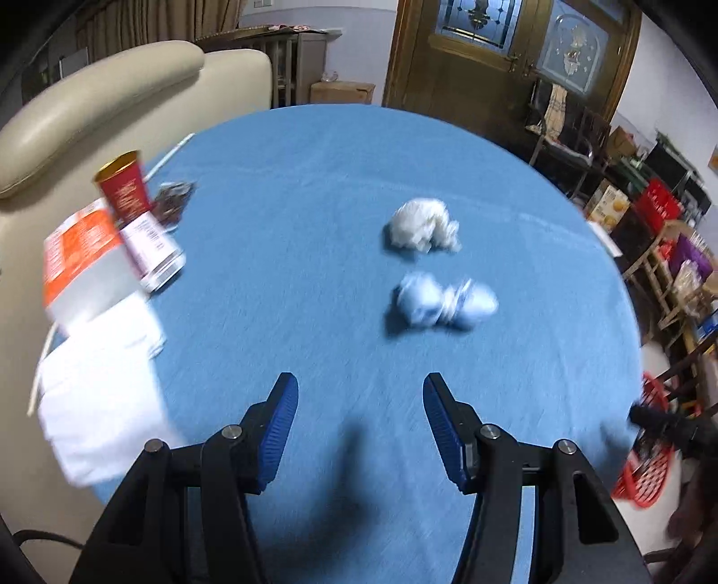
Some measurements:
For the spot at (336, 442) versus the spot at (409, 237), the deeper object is the spot at (409, 237).
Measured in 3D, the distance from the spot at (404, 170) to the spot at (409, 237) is 167 millimeters.
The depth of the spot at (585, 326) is 228 millimeters.
